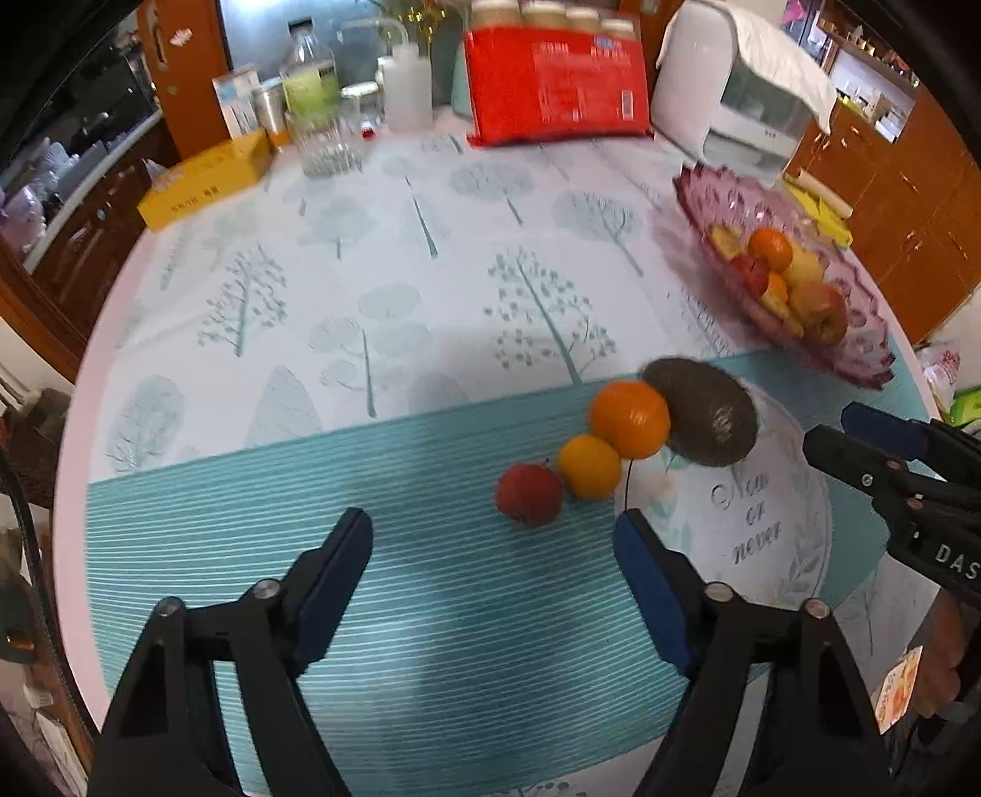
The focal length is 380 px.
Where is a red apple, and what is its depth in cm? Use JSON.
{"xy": [529, 491], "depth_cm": 17.1}
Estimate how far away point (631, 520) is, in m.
0.103
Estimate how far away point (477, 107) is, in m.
0.316
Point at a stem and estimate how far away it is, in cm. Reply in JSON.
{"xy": [567, 358], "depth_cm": 24.0}
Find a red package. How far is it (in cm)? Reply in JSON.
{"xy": [515, 100], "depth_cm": 30.9}
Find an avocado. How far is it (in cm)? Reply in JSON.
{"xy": [713, 413], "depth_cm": 17.7}
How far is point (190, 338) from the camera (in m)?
0.234
